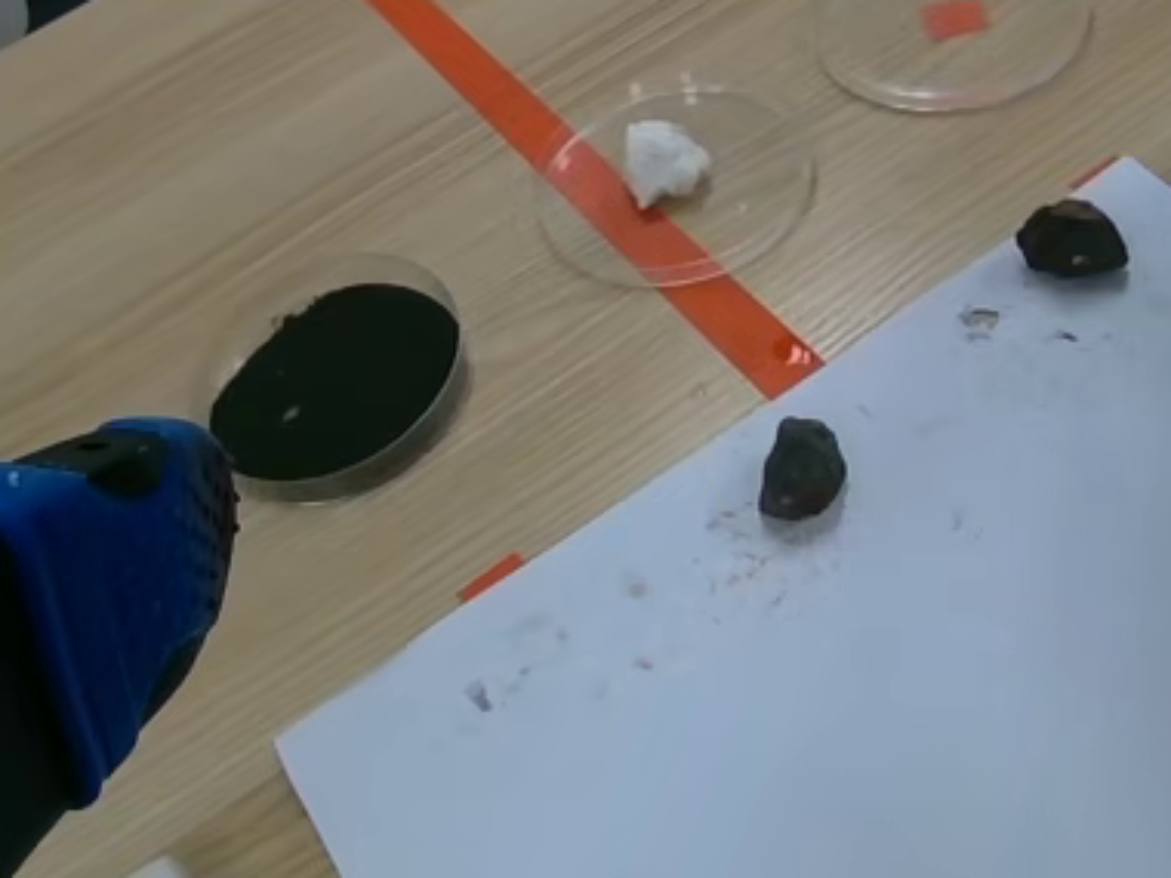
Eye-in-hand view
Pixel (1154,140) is 0 in above the work surface.
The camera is 11 in above the work surface.
